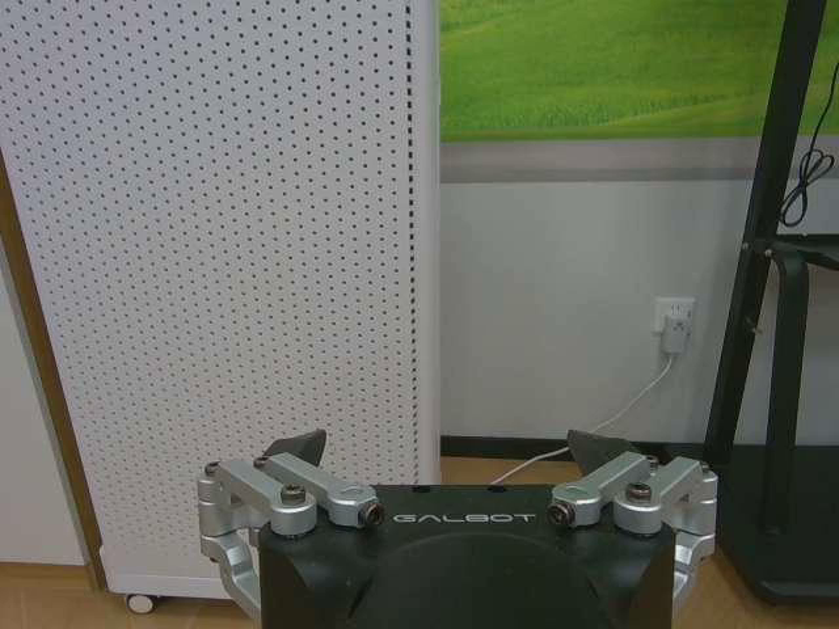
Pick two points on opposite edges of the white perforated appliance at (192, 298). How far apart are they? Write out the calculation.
Actual span ≈ 54.5 cm
Edge pixels: (41, 298), (435, 298)
Apparent span = 435 − 41 = 394 px
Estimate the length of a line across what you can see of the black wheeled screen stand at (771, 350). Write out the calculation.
Actual span ≈ 87.3 cm
Edge pixels: (771, 88), (771, 600)
Apparent span = 600 − 88 = 512 px
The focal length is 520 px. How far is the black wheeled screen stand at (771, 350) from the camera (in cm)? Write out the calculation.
Distance = focal length × actual span ÷ apparent span = 520 × 87.3 ÷ 512 = 88.7 cm
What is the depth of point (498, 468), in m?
1.281
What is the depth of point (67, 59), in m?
0.603
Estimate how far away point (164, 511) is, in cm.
81.1
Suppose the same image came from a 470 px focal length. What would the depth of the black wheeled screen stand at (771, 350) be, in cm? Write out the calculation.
Distance = focal length × actual span ÷ apparent span = 470 × 87.3 ÷ 512 = 80.1 cm
